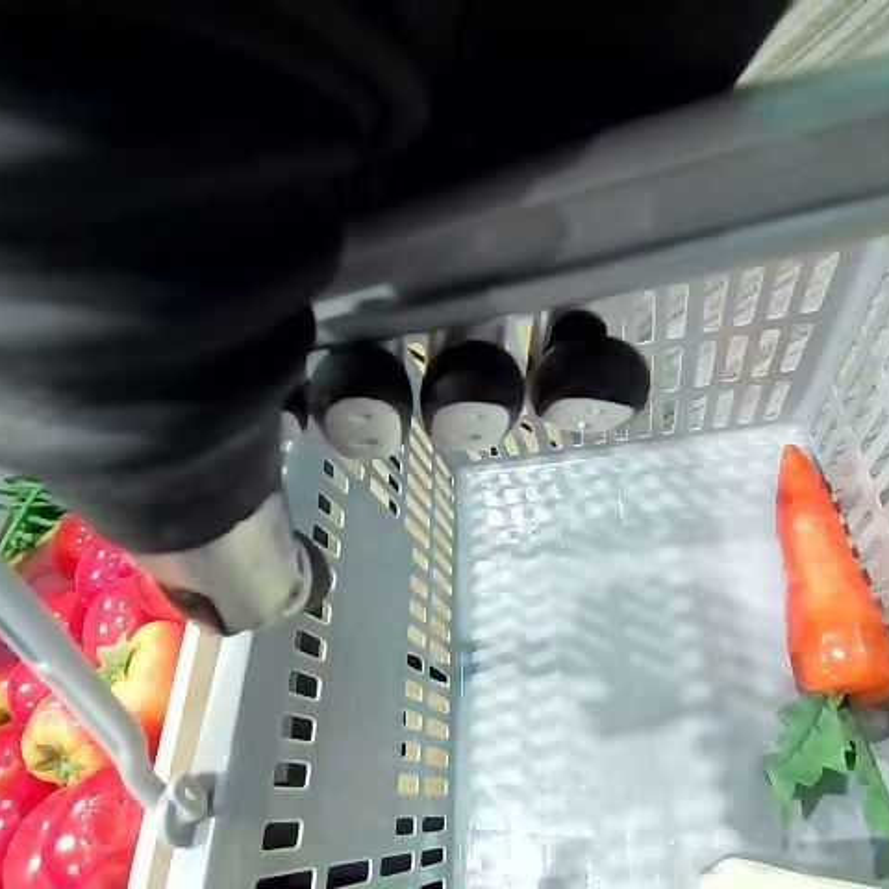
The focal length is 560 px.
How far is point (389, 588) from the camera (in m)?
0.27
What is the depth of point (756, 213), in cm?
6.7
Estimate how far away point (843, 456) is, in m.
0.29
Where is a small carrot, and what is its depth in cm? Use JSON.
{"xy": [836, 630], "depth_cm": 25.7}
